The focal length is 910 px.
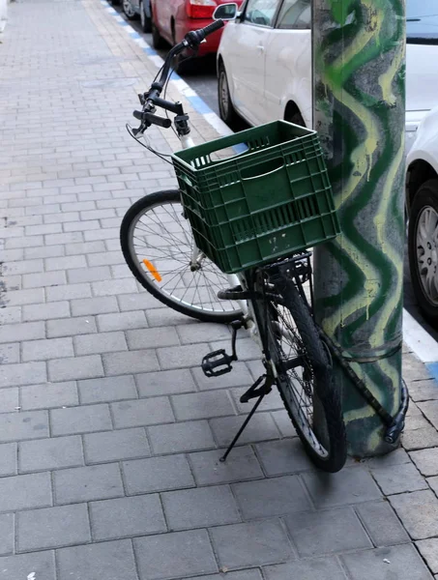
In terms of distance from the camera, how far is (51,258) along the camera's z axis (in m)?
5.91

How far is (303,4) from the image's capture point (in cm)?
718

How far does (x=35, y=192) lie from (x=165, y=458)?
13.6 ft

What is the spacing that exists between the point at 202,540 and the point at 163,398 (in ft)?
3.48

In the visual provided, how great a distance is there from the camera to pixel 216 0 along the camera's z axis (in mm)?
11836

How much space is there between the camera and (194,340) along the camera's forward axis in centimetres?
473

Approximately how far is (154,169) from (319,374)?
493 centimetres

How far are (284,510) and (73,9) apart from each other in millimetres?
20971

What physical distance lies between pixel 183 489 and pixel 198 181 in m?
1.26

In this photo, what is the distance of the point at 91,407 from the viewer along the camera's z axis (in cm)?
411

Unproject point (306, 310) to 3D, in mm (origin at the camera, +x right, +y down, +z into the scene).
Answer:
(315, 75, 3281)

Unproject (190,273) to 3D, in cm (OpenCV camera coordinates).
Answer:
(-15, -9, 495)

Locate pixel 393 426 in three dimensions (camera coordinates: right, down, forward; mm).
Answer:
(684, 538, 3564)

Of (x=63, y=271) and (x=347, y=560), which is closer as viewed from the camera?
(x=347, y=560)

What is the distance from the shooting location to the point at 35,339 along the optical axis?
479cm

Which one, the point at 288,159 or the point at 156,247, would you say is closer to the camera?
the point at 288,159

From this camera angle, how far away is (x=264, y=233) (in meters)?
3.04

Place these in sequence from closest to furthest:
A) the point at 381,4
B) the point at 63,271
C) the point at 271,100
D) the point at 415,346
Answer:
the point at 381,4
the point at 415,346
the point at 63,271
the point at 271,100

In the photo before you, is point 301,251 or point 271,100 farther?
point 271,100

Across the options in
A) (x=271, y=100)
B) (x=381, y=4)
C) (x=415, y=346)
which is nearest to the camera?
(x=381, y=4)

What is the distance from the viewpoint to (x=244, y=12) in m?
8.46

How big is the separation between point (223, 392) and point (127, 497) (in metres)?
0.89

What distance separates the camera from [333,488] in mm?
3467
